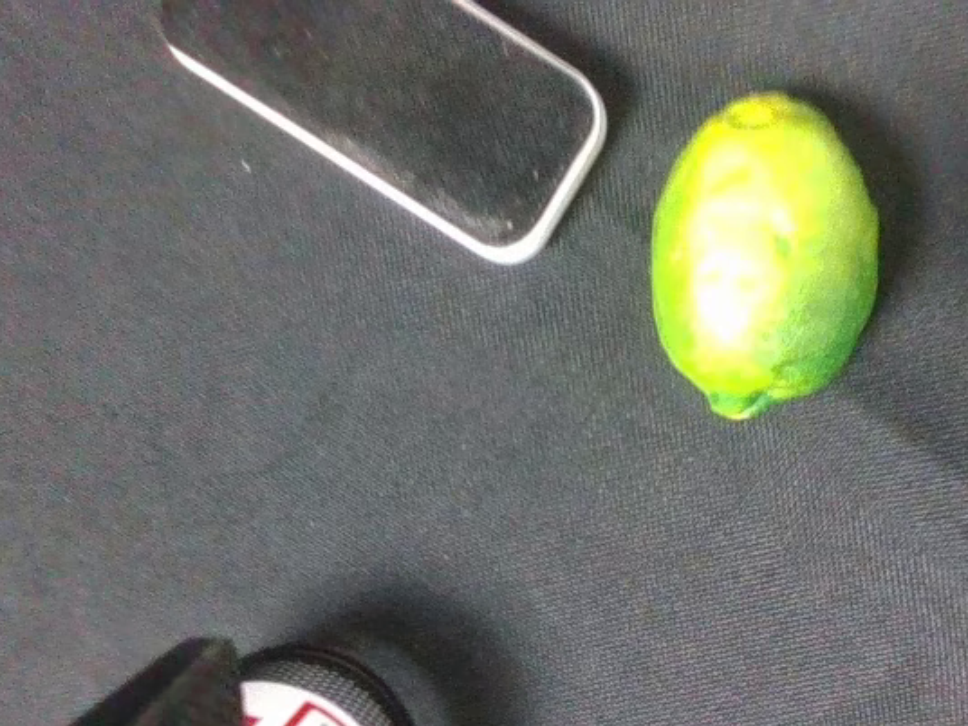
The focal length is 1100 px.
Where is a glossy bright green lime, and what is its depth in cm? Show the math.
Location: (766, 230)
Edges: (764, 94), (764, 409)
Apparent size = 409 − 94 = 315 px
True size ≈ 8.7 cm
Depth = focal length × true size ÷ apparent size = 1100 × 8.7 ÷ 315 = 30.4 cm
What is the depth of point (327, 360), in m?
0.356
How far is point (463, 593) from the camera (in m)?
0.363
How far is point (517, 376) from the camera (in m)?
0.351
